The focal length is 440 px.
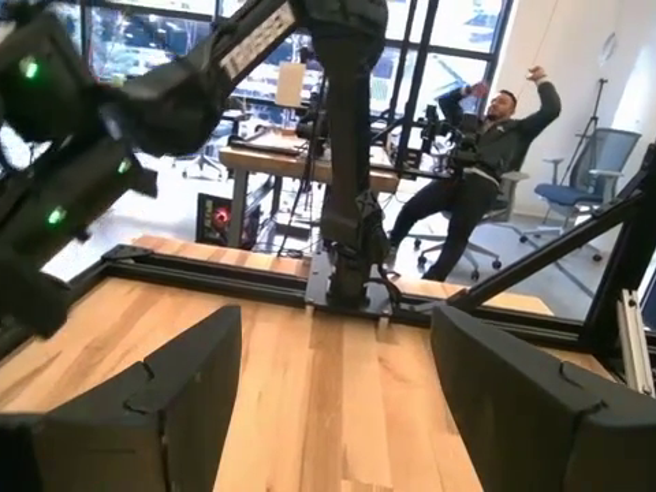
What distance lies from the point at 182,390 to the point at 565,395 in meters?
0.056

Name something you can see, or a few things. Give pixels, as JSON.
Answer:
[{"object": "seated person", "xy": [474, 151]}]

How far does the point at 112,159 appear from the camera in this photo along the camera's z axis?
0.315 metres

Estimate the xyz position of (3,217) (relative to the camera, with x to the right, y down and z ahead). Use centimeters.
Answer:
(-20.7, -1.8, 26.7)

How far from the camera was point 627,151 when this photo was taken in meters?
3.525

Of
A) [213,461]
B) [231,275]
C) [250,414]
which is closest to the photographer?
[213,461]

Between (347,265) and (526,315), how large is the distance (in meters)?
0.293

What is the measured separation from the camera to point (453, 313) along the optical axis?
0.101 meters

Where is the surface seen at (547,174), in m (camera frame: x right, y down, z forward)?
(1.863, -0.611, 3.887)

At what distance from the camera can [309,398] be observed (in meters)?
0.465

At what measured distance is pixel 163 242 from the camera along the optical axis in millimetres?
778

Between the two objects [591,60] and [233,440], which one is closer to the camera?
[233,440]

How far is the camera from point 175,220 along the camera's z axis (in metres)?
3.278

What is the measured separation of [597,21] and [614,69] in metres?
0.385

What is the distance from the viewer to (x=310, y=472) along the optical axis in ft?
1.231

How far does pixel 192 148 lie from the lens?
14.43 inches

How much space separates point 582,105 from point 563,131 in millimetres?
233
